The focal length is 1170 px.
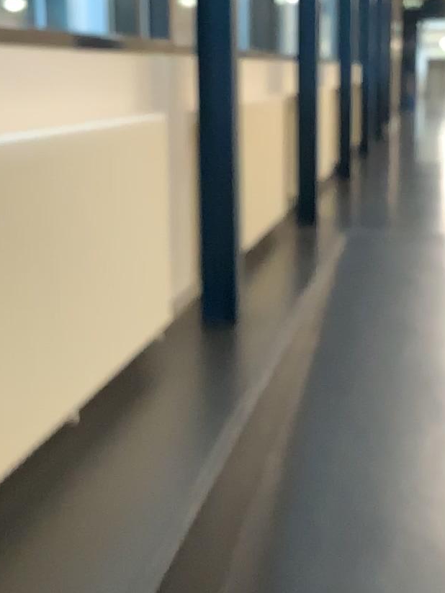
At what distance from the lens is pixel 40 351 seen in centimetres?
288

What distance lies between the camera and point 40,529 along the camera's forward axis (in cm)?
257

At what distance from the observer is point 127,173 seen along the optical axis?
376 centimetres

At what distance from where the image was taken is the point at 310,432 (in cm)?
412

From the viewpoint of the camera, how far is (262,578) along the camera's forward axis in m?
3.13

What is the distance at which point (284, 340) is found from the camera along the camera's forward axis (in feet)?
14.6

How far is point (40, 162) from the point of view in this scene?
9.41 ft

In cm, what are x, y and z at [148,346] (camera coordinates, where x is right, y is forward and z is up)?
(-27, 425, -18)

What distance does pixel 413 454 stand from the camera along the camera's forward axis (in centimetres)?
389

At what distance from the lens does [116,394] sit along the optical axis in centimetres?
360
